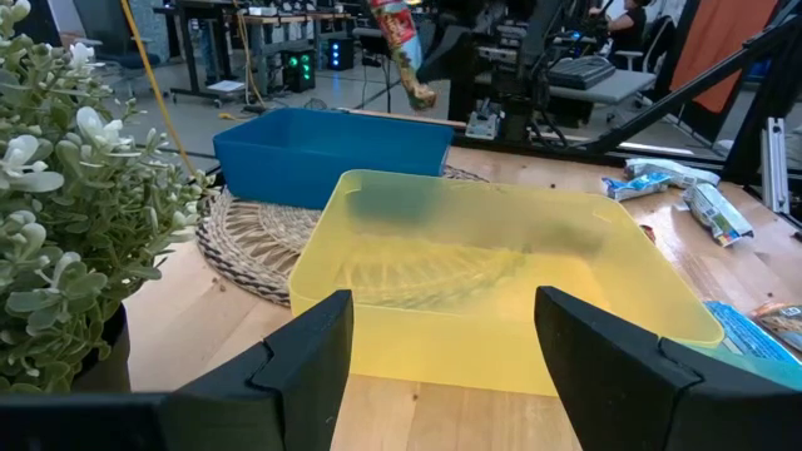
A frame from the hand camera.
- lateral correction for the blue plastic tray located at (288, 152): left
- lateral correction for the yellow tray located at (444, 248): right
- forward reach from the fingertips to the yellow tray located at (444, 248): 28.3 cm
